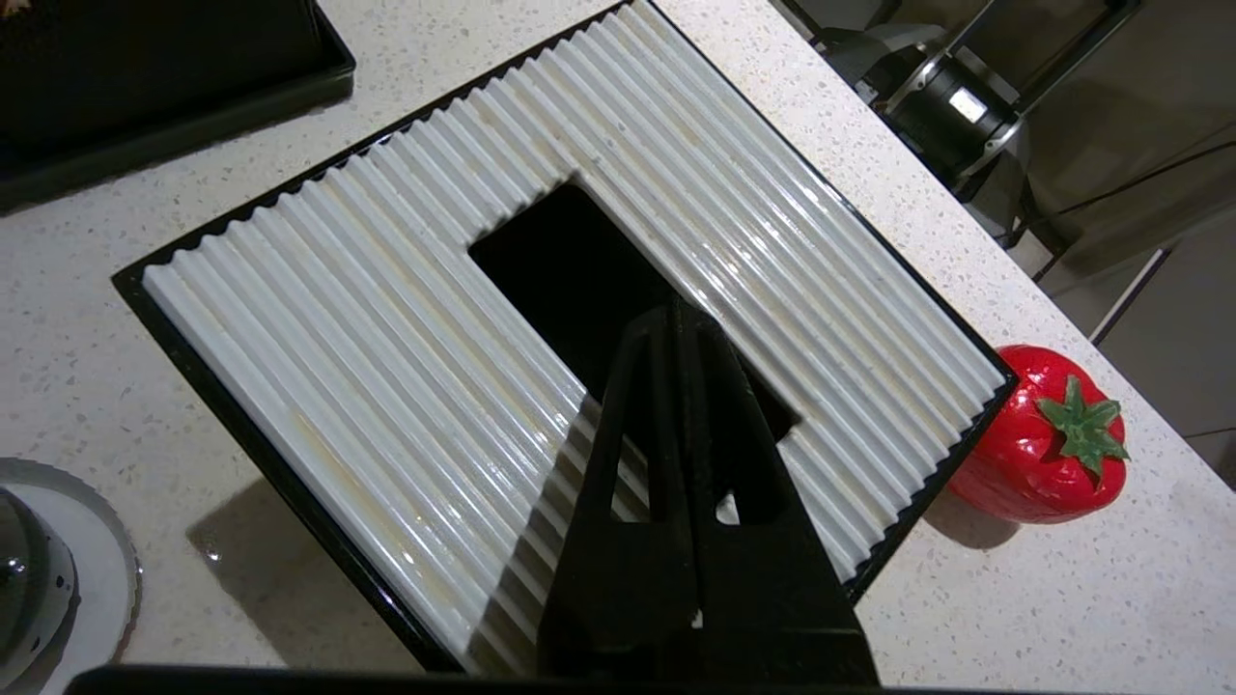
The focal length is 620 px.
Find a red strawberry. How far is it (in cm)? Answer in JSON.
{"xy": [1042, 448], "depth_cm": 24.6}
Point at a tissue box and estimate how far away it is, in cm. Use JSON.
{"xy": [405, 366], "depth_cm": 11.2}
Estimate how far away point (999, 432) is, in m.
0.251
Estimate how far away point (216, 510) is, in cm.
22.7
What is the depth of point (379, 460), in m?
0.105
